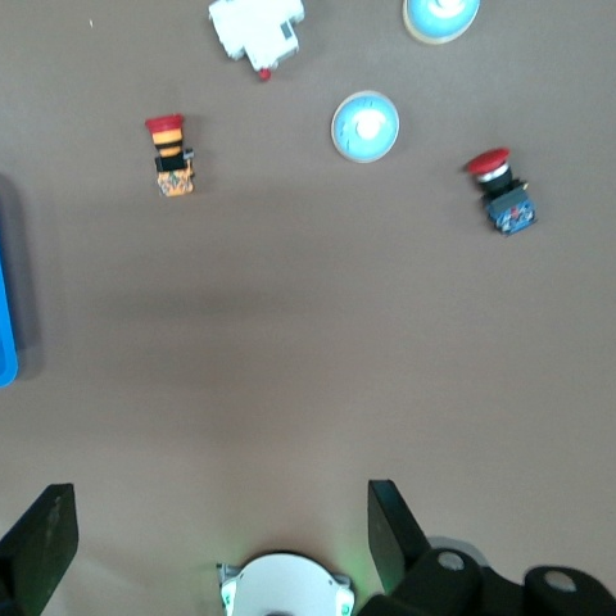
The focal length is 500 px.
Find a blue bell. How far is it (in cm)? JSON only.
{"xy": [435, 22], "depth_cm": 42.7}
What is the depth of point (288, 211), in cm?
52.5
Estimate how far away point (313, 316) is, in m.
0.562
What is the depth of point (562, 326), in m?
0.528
